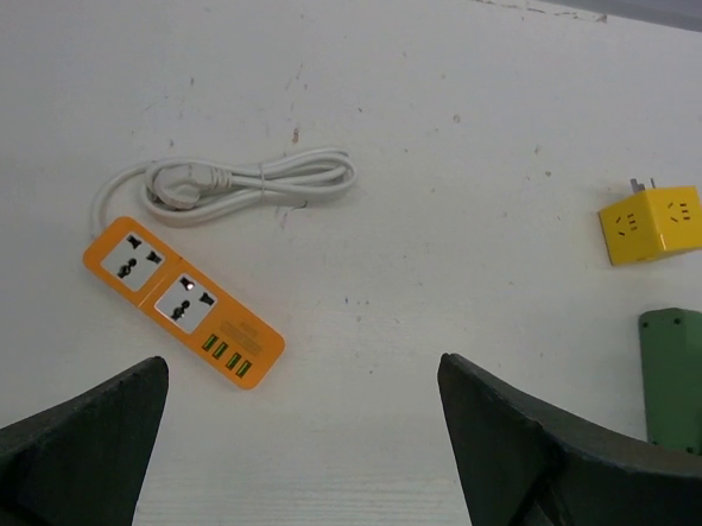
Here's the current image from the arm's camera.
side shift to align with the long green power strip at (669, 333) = 12.6 inches right.
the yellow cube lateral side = Right.
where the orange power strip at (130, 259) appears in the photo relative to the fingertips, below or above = Above.
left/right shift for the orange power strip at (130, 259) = 5.4 inches left.
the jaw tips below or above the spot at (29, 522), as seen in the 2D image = Above.
